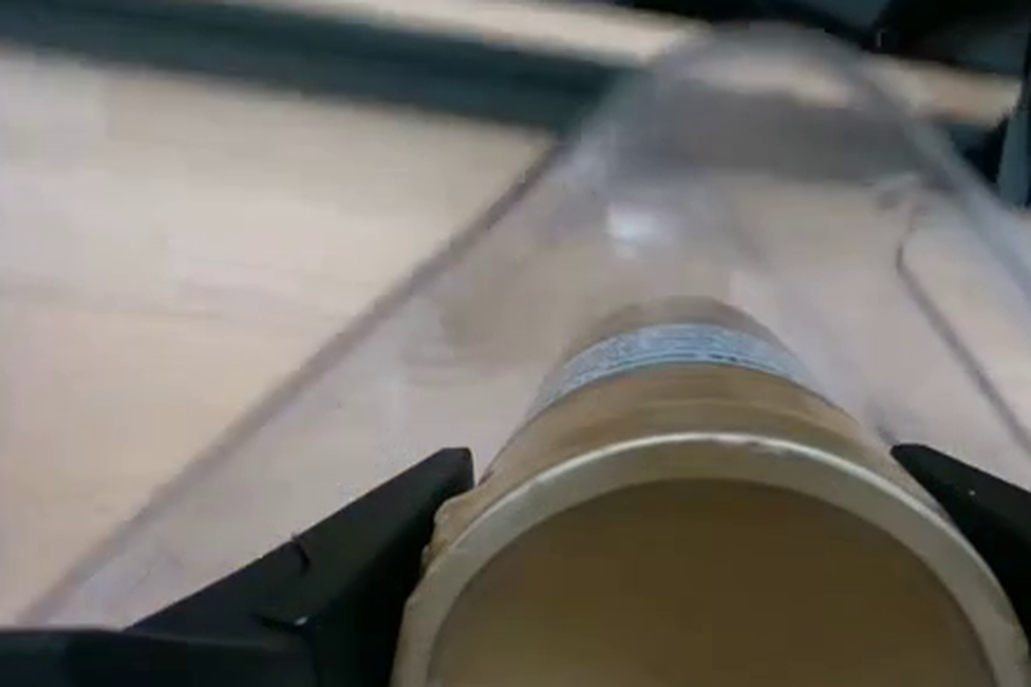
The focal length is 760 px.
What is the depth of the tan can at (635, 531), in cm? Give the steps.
Physical size ≈ 4.9 cm
Edges: (434, 531), (959, 531)
Size in the image = 959 - 434 = 525 px
Distance from the camera = focal length · physical size / size in the image = 760 · 4.9 / 525 = 7.1 cm
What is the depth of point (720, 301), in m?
0.22
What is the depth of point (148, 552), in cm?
22.6
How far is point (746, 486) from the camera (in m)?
0.07
